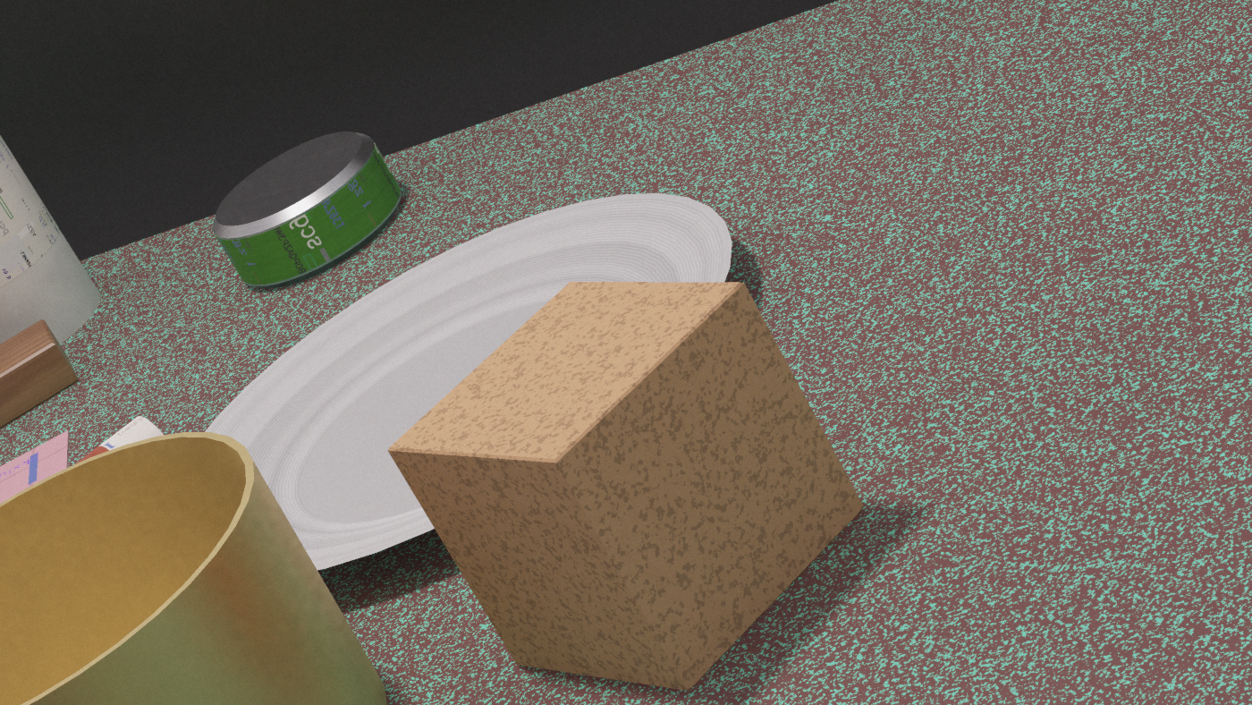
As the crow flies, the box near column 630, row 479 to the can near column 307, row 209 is fifty-one centimetres.
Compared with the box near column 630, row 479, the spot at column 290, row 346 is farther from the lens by forty-three centimetres.
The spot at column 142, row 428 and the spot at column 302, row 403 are seven centimetres apart.
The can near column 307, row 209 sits one hundred forty-seven centimetres from the camera.
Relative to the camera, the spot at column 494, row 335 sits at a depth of one hundred thirty-one centimetres.
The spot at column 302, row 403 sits one hundred thirty-three centimetres from the camera.
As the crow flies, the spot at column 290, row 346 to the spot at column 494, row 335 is fourteen centimetres.
